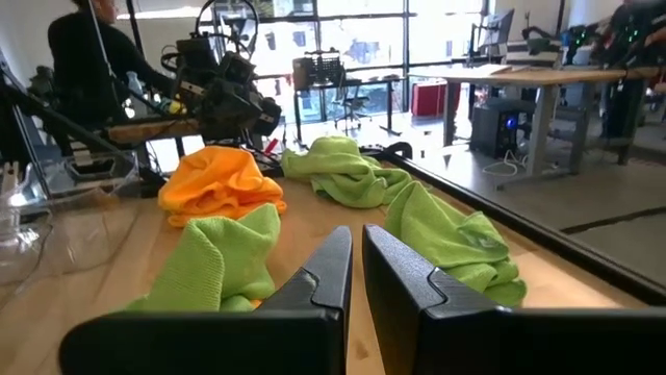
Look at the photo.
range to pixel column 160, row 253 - 47 cm
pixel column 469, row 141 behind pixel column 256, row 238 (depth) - 336 cm
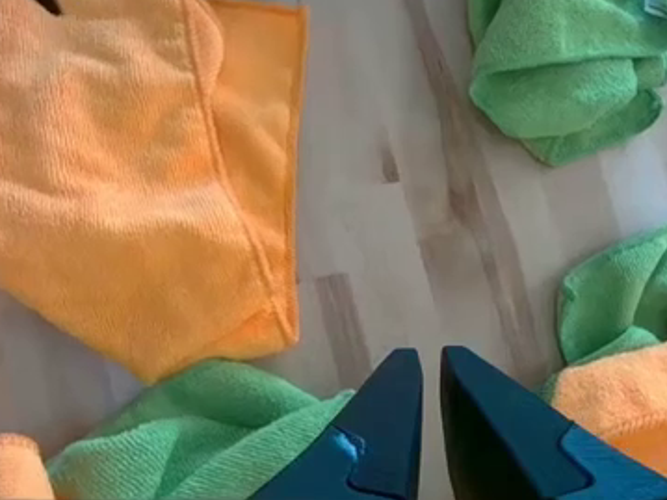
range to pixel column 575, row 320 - 34 cm
